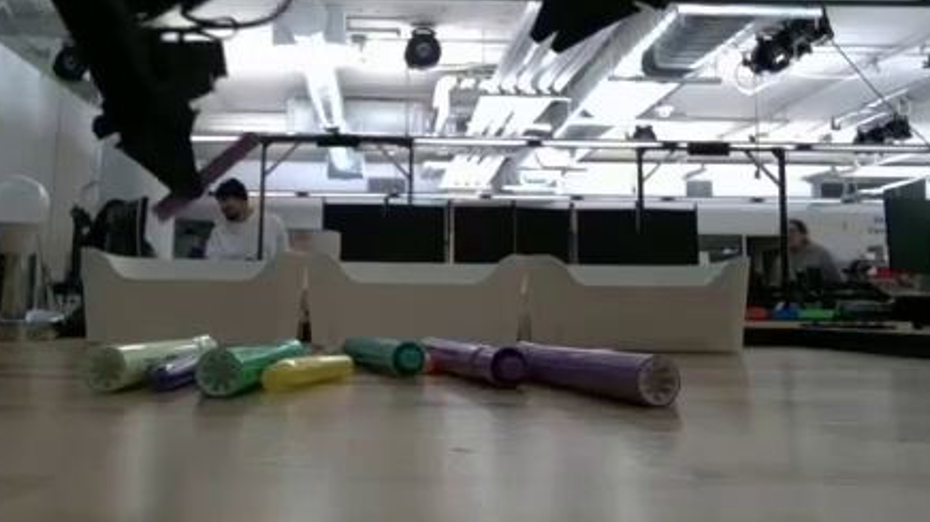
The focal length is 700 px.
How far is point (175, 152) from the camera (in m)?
0.595
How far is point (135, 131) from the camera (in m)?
0.613
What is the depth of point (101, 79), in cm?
56.9
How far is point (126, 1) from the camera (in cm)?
56.8
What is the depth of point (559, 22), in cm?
56.8
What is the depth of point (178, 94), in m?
0.522
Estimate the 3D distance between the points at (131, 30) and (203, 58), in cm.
6.3
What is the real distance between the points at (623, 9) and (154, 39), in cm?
39.5
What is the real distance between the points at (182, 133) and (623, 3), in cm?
39.1
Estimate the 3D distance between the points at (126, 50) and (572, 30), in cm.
37.9
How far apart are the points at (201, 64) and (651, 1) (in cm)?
39.5
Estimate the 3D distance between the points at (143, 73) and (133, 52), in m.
0.018
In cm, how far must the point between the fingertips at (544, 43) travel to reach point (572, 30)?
3.0
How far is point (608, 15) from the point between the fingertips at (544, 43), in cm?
5.8
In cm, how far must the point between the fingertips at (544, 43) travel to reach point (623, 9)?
7.0
